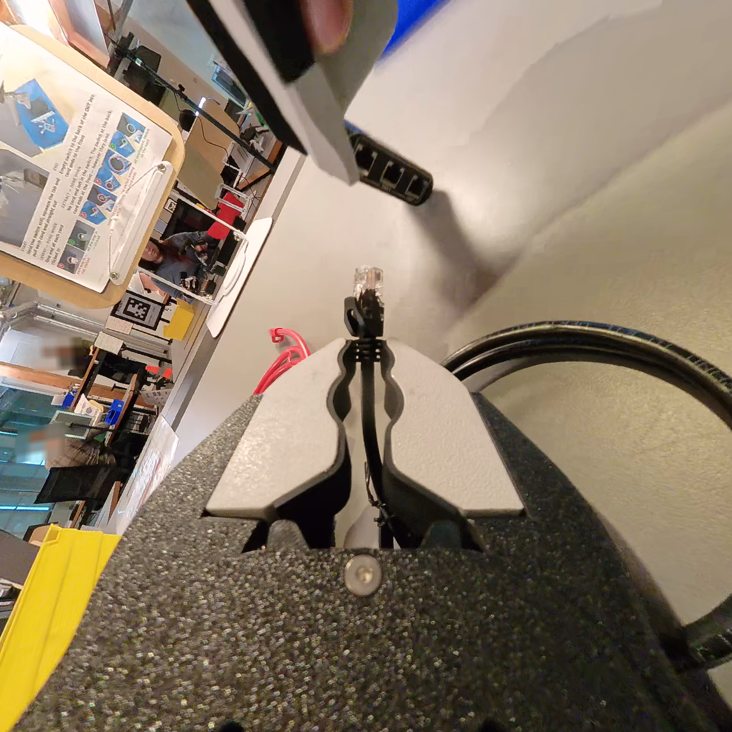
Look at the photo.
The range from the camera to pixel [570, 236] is 12.7 cm.
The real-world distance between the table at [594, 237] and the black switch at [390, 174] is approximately 11.7 cm.
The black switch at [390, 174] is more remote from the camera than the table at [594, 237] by 6.3 cm.
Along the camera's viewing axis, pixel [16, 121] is 43.1 cm out.
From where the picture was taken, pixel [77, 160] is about 46.1 cm away.
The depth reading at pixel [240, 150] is 180.2 cm.
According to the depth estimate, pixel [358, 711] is 3.7 cm from the camera.
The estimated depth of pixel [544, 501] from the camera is 6.5 cm.
